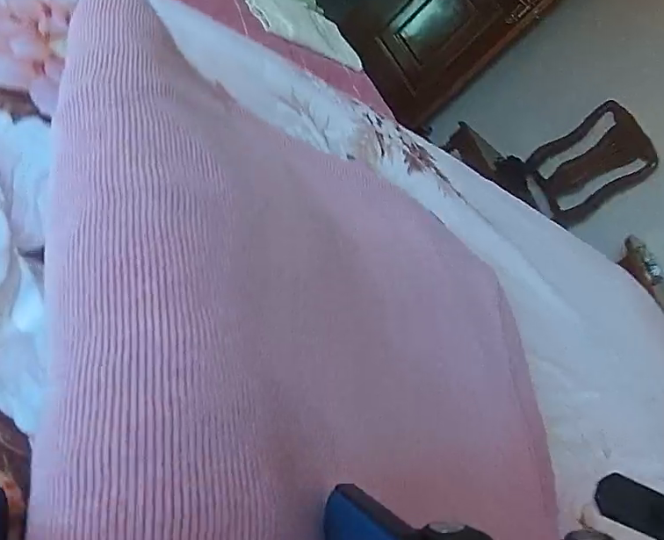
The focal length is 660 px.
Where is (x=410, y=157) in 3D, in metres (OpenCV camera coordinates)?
(0.057, -0.078, 0.455)

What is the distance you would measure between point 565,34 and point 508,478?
2913mm

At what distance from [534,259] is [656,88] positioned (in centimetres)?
225.5

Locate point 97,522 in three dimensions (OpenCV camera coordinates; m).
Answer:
(-0.039, 0.043, 0.101)

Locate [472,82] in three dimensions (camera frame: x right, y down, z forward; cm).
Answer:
(70.1, -89.6, 303.1)

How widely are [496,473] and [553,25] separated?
297.6 cm

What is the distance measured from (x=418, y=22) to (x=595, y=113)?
1.125 meters

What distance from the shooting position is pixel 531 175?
2.595m

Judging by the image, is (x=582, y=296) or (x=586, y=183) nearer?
(x=582, y=296)

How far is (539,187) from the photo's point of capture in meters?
2.589

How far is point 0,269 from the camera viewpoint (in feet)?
0.573

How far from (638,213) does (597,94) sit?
0.561 metres

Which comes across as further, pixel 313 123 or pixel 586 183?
pixel 586 183

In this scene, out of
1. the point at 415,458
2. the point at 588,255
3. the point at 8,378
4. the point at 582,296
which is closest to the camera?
the point at 8,378

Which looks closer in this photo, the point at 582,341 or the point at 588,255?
the point at 582,341

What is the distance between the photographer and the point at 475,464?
0.209 meters

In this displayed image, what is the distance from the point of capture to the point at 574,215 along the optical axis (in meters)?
2.502

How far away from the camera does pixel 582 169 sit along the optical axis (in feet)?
8.232

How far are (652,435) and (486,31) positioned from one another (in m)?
2.706

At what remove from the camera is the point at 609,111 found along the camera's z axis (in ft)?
8.119

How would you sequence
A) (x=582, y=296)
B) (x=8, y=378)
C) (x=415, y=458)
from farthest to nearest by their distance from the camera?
(x=582, y=296) > (x=415, y=458) > (x=8, y=378)

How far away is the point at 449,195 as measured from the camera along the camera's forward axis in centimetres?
46.9

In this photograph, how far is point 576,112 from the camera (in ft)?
8.566
